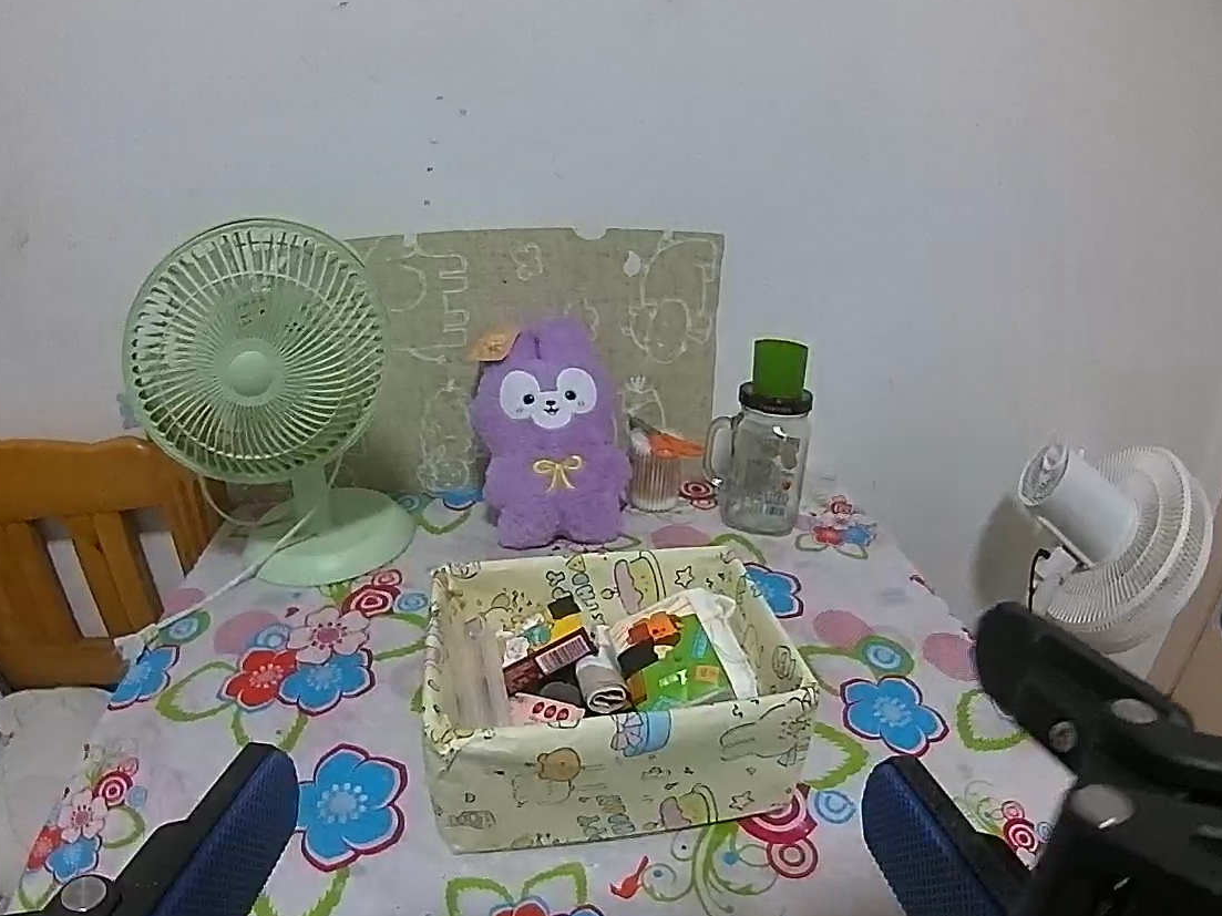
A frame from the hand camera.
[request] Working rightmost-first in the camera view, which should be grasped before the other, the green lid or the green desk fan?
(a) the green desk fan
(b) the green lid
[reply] b
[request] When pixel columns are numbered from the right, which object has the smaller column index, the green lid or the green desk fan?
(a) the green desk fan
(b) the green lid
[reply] b
